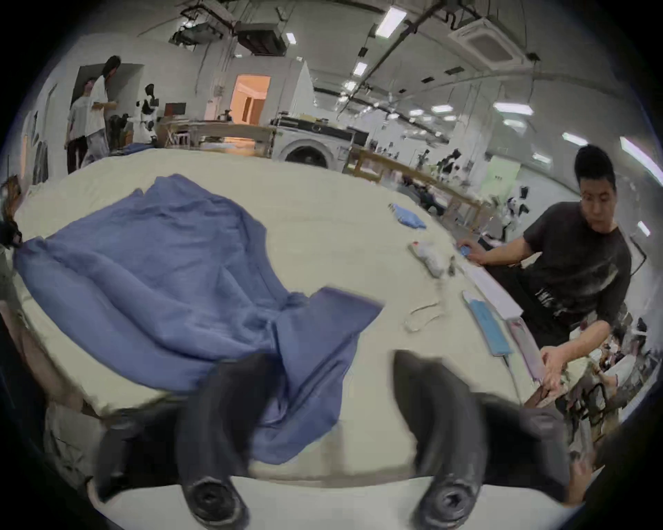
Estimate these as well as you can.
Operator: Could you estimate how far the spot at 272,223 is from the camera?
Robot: 35.8 centimetres
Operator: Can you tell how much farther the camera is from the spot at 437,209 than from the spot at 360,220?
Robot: 325.9 centimetres
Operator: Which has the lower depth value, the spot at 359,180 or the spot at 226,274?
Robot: the spot at 226,274
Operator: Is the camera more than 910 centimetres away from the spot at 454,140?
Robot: no
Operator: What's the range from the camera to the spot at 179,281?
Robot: 18.6 centimetres
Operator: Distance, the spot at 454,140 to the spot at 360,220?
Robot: 694.2 centimetres
